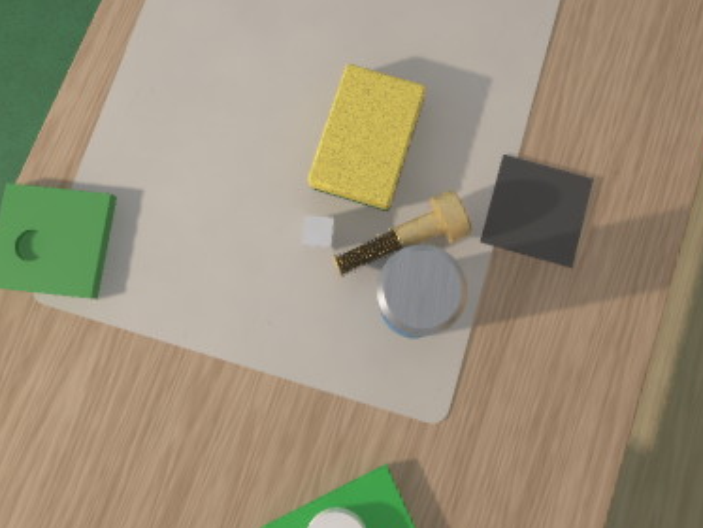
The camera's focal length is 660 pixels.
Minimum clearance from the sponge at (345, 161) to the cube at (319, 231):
2.0 cm
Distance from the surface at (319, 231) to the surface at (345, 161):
5.7 cm
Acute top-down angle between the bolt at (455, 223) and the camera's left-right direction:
24°
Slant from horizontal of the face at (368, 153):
0°
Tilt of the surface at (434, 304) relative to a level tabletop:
0°
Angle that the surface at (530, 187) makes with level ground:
0°
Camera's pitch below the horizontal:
82°
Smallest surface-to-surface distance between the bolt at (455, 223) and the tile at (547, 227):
1.4 cm
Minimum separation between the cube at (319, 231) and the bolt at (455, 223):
0.6 cm
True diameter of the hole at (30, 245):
2.5 cm
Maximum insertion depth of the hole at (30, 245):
0.5 cm
